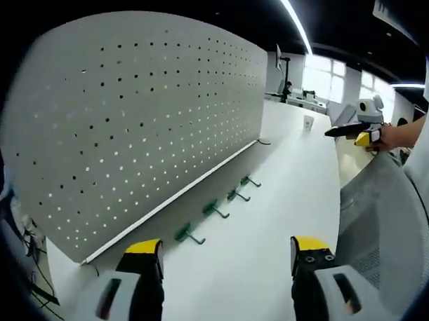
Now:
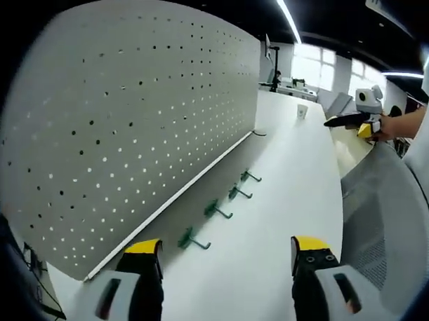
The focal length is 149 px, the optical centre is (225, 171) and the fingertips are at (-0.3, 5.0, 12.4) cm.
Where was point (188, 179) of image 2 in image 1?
[191, 180]
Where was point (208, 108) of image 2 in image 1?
[213, 115]
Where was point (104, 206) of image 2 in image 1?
[111, 195]
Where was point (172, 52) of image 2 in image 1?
[180, 62]
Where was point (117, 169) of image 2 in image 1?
[126, 164]
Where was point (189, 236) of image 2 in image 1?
[186, 231]
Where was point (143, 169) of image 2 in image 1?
[150, 166]
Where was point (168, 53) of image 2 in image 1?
[176, 63]
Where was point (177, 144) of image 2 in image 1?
[183, 147]
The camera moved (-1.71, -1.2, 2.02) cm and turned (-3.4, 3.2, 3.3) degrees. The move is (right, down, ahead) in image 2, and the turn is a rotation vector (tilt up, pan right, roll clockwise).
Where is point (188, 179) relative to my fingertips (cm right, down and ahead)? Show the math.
Match in image 1: (191, 180)
Lens distortion: small
Without the rotation = (191, 180) rotated by (3.4, -3.2, -3.3) degrees = (183, 173)
Parallax in y = 173 - 179 = -6 px, too small to triangulate
Depth by eye: about 32.0 cm
Right of the camera: about -8.2 cm
Down from the camera: about 1.8 cm
From the fingertips = (right, down, depth) - fingertips = (-8.2, 1.8, 32.0) - (-0.3, 5.0, 12.4) = (-7.9, -3.2, 19.6) cm
If I closed now, would that point be between the fingertips? no
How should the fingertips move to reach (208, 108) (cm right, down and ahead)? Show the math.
Match in image 1: (213, 115)
Lens distortion: small
Without the rotation = (213, 115) rotated by (3.4, -3.2, -3.3) degrees = (201, 105)
Parallax in x = 201 - 208 = -7 px, too small to triangulate
Depth by eye: about 29.3 cm
Right of the camera: about -3.7 cm
Down from the camera: about -13.4 cm
From the fingertips = (right, down, depth) - fingertips = (-3.7, -13.4, 29.3) - (-0.3, 5.0, 12.4) = (-3.4, -18.4, 16.9) cm
If I closed now, would that point be between the fingertips? no
